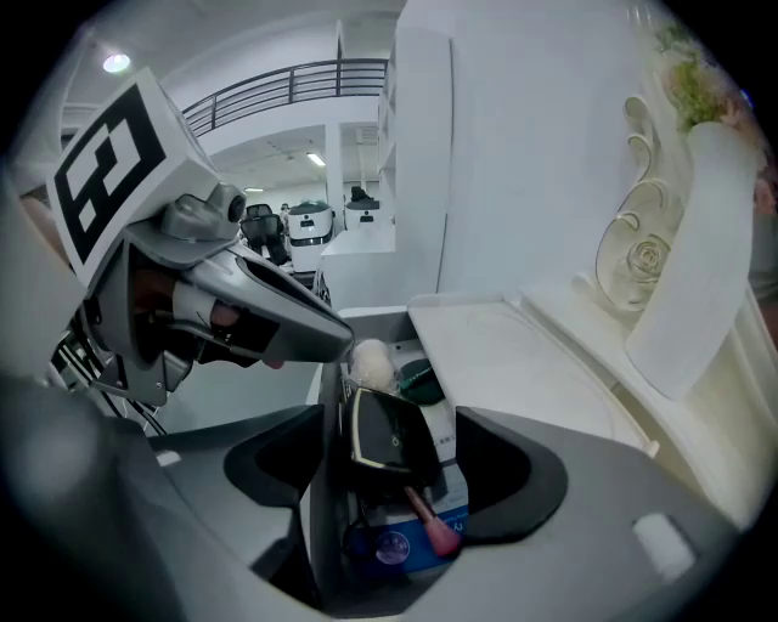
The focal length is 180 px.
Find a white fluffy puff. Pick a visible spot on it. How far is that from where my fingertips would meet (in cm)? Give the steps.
Where the fingertips would meet: at (375, 401), depth ≈ 10.7 cm
White fluffy puff: at (371, 362), depth ≈ 17.7 cm
Ahead = object depth − fingertip depth = 17.7 − 10.7 = 7.0 cm
Right of the fingertips ≈ -0.8 cm
Down from the fingertips ≈ -0.6 cm
Straight-line distance = √(ahead² + right² + down²) = √(7.0² + (-0.8)² + (-0.6)²) = 7.1 cm
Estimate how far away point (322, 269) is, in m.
0.789
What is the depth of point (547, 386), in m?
0.108
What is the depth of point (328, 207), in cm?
192.0
